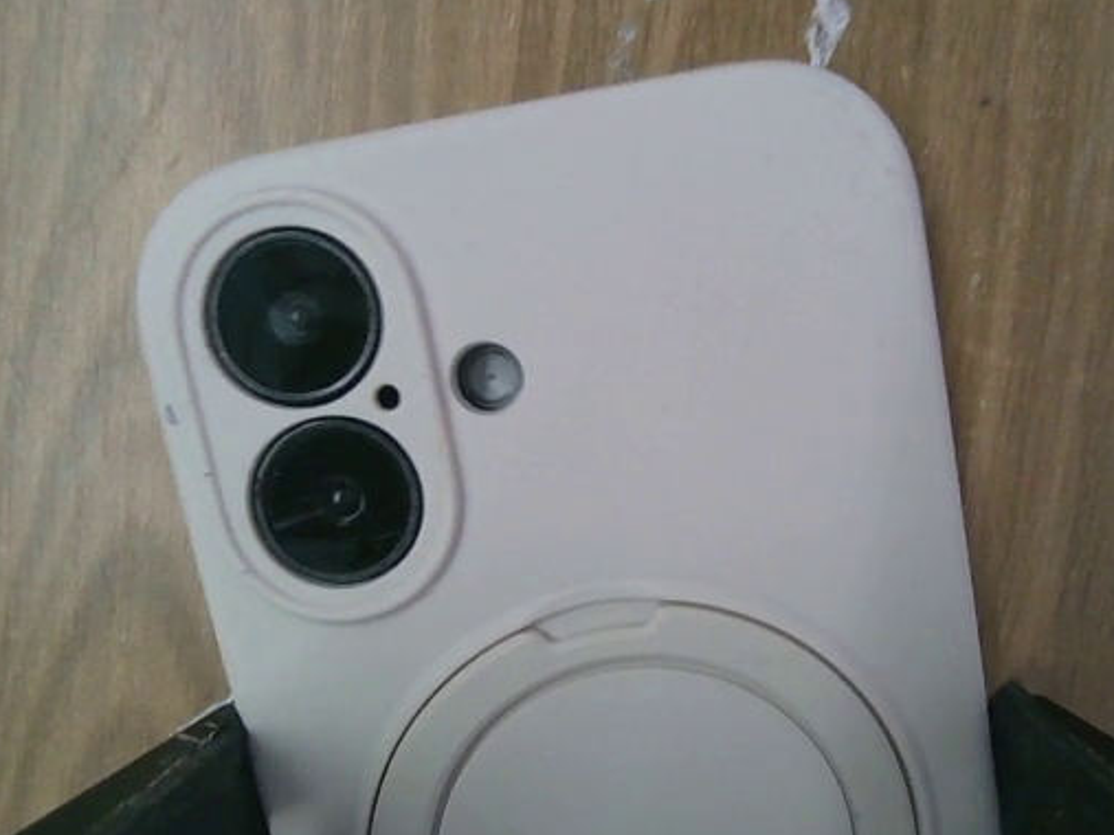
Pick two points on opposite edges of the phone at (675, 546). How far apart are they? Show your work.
True span: about 7.4 cm
Edges: (212, 609), (959, 509)
Span in pixels = sqrt((959 - 212)^2 + (609 - 509)^2) = 754 px
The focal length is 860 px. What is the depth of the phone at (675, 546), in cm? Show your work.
Distance = focal length * true span / span in pixels = 860 * 7.4 / 754 = 8.4 cm
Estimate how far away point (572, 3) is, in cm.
8.7
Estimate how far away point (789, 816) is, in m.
0.084
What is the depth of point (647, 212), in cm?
8.0
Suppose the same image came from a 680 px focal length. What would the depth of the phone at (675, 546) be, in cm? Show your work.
Distance = focal length * true span / span in pixels = 680 * 7.4 / 754 = 6.7 cm
